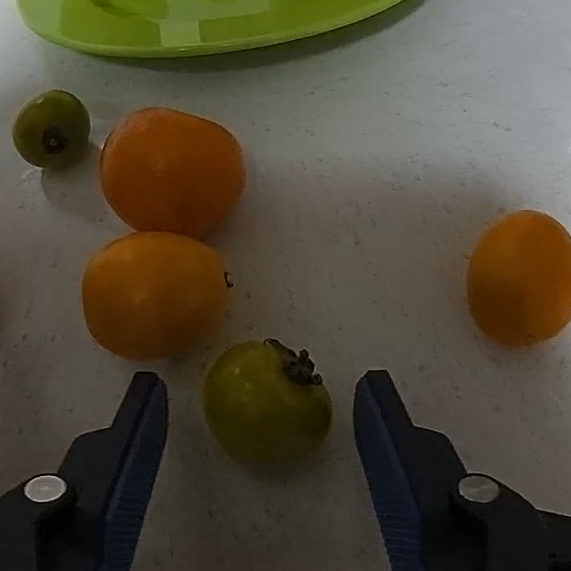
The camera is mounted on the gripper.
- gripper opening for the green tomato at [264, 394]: 2.7 cm.
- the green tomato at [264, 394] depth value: 11.1 cm.
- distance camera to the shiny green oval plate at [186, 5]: 23.5 cm.
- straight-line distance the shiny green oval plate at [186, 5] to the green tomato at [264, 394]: 18.9 cm.
